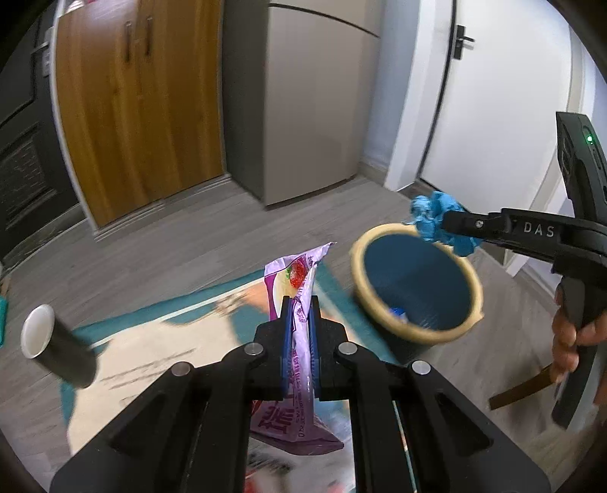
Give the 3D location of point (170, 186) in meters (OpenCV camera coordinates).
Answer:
(-0.505, -0.240, 0.782)

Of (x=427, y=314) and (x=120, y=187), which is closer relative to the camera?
(x=427, y=314)

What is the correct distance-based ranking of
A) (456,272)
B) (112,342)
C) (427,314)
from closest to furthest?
1. (112,342)
2. (456,272)
3. (427,314)

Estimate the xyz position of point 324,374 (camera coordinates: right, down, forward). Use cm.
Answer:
(0.8, 4.3, 7.1)

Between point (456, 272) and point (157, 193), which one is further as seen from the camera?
point (157, 193)

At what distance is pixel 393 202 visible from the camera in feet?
3.394

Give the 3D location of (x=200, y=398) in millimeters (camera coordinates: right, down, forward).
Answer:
(-35, 53, 65)

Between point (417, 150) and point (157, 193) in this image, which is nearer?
point (157, 193)

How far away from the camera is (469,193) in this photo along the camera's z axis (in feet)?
3.401

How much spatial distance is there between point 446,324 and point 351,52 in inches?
36.84

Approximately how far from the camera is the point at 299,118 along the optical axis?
71.0cm

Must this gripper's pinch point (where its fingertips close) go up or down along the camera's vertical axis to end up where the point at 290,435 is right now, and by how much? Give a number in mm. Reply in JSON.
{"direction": "down", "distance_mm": 64}

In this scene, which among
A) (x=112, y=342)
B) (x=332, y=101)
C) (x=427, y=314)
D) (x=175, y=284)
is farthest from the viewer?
(x=332, y=101)

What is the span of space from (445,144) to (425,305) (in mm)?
1064

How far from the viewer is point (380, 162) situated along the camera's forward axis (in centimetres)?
110.1

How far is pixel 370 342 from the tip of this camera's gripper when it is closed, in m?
0.211

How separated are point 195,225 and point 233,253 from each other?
21.9 cm

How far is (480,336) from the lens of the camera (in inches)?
21.13

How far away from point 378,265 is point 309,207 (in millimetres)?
518

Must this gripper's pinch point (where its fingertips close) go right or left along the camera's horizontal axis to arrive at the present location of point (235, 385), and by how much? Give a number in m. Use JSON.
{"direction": "left", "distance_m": 0.019}

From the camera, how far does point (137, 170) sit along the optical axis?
0.646 metres

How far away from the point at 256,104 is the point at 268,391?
77.2 cm

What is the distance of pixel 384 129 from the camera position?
0.986 meters

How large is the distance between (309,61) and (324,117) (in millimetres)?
238

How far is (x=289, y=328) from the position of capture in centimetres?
9.7

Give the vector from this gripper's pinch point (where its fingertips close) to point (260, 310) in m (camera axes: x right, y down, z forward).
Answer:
(-0.058, 0.055, 0.196)

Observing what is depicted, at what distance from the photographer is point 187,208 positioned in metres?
0.878
